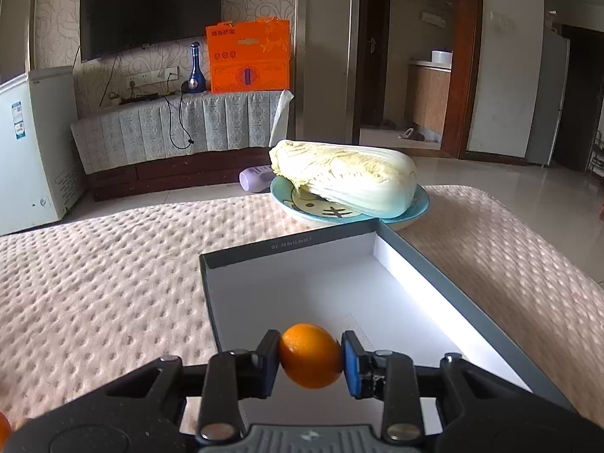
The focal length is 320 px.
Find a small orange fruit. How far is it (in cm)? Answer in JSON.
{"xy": [311, 354], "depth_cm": 13.5}
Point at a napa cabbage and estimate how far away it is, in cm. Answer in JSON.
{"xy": [346, 177], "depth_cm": 35.6}
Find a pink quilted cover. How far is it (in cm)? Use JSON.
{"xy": [101, 274], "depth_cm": 28.9}
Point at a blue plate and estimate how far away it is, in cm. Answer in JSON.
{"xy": [413, 207], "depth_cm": 36.9}
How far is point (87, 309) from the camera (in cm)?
24.7
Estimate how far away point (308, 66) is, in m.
1.692
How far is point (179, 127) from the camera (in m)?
1.404
